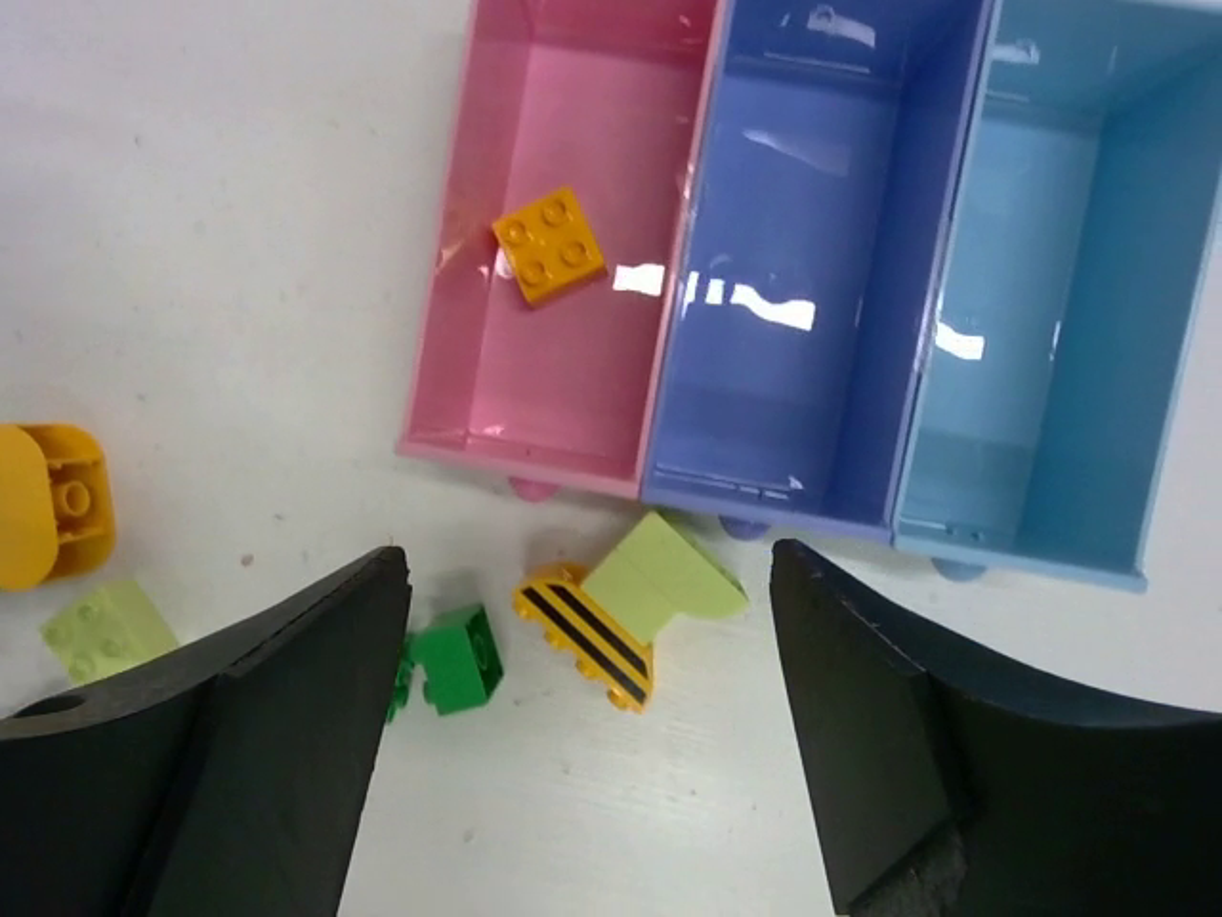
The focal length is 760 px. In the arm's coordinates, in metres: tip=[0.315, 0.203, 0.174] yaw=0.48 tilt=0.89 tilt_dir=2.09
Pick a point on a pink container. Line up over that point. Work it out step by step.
Pink container: at (583, 90)
Spot straight below the gripper: (623, 518)
Offset right in the picture: about -0.012 m
Offset up in the picture: about 0.163 m
Picture right, in the arm's axes = (cos(yaw), sin(yaw)) = (cos(0.48), sin(0.48)) = (0.887, 0.462)
Picture up, in the arm's axes = (-sin(yaw), cos(yaw)) = (-0.462, 0.887)
Move = offset right * picture right + offset up * picture up = -0.012 * (0.887, 0.462) + 0.163 * (-0.462, 0.887) = (-0.086, 0.139) m
Goal = tip + move = (0.315, 0.203) + (-0.086, 0.139) = (0.229, 0.342) m
Length of the move = sqrt((-0.086)^2 + 0.139^2) = 0.163 m
Lined up before moving (within 0.02 m)? 0.163 >= 0.02, so no
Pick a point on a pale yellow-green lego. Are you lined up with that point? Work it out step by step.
Pale yellow-green lego: at (111, 631)
Spot straight below the gripper: (623, 518)
Offset right in the picture: about -0.198 m
Offset up in the picture: about -0.041 m
Picture right, in the arm's axes = (cos(yaw), sin(yaw)) = (cos(0.48), sin(0.48)) = (0.887, 0.462)
Picture up, in the arm's axes = (-sin(yaw), cos(yaw)) = (-0.462, 0.887)
Move = offset right * picture right + offset up * picture up = -0.198 * (0.887, 0.462) + (-0.041) * (-0.462, 0.887) = (-0.157, -0.128) m
Goal = tip + move = (0.315, 0.203) + (-0.157, -0.128) = (0.158, 0.075) m
Length of the move = sqrt((-0.157)^2 + (-0.128)^2) = 0.203 m
Lined up (within 0.02 m)? 0.203 >= 0.02, so no
